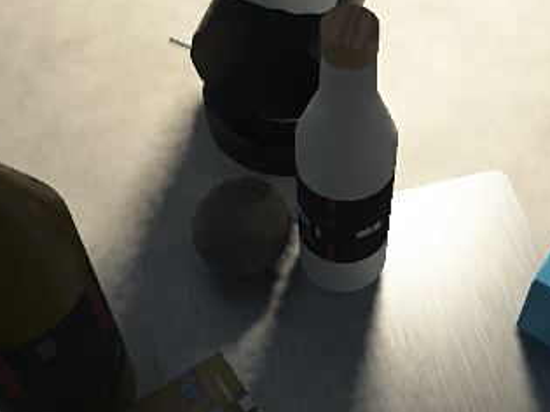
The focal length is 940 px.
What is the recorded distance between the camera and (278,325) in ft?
2.090

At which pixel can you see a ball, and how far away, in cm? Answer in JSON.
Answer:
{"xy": [240, 226], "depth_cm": 60.8}

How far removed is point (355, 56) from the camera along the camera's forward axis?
1.529 feet

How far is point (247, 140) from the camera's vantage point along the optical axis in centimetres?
68.0

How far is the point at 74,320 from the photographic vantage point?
0.494 metres

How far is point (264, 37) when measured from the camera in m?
0.591
